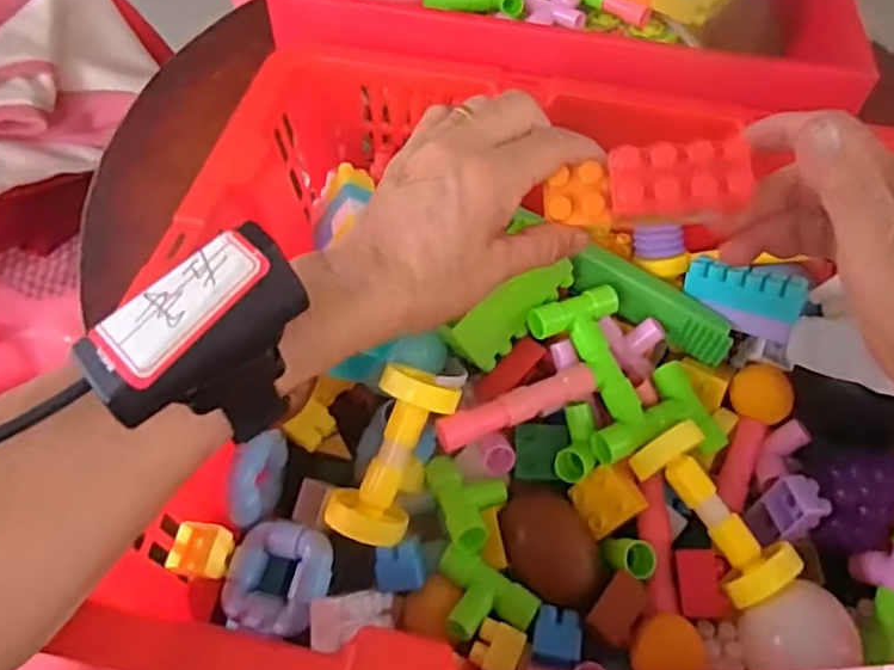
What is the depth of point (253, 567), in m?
0.367
